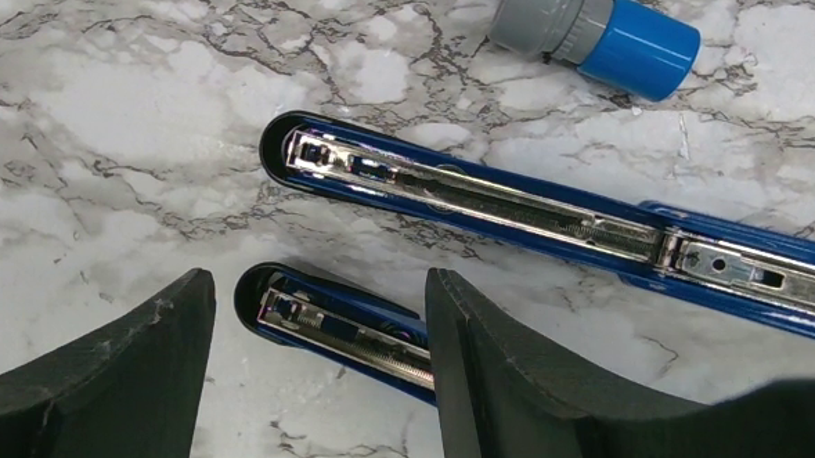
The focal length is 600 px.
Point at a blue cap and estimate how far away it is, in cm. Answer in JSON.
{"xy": [641, 57], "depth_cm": 19.6}
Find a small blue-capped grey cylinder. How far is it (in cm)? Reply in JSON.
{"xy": [559, 20], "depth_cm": 19.4}
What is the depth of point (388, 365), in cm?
21.0
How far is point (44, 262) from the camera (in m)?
0.250
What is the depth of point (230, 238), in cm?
24.1
